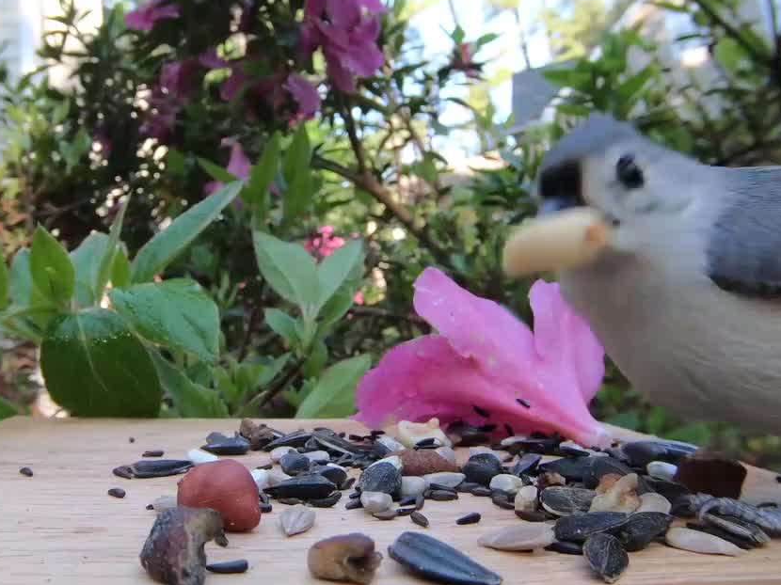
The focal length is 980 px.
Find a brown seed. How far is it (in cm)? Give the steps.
Location: (223, 493)
Edges: (187, 474), (261, 513)
Size in the image = sqrt((261 - 187)^2 + (513 - 474)^2) = 84 px
True size ≈ 1.0 cm
Distance = focal length * true size / size in the image = 980 * 1.0 / 84 = 11.7 cm
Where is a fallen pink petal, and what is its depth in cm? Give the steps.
Location: (488, 367)
Edges: (363, 376), (604, 369)
Size in the image = sqrt((604 - 363)^2 + (376 - 369)^2) = 241 px
True size ≈ 4.3 cm
Distance = focal length * true size / size in the image = 980 * 4.3 / 241 = 17.5 cm
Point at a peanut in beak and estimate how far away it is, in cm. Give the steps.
Location: (557, 243)
Edges: (502, 260), (609, 226)
Size in the image = sqrt((609 - 502)^2 + (260 - 226)^2) = 112 px
True size ≈ 1.3 cm
Distance = focal length * true size / size in the image = 980 * 1.3 / 112 = 11.4 cm
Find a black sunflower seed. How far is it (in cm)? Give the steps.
Location: (439, 561)
Edges: (390, 544), (500, 583)
Size in the image = sqrt((500 - 390)^2 + (583 - 544)^2) = 117 px
True size ≈ 1.2 cm
Distance = focal length * true size / size in the image = 980 * 1.2 / 117 = 10.1 cm
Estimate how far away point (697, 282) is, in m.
0.12
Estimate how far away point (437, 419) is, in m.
0.18
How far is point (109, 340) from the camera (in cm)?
18.4
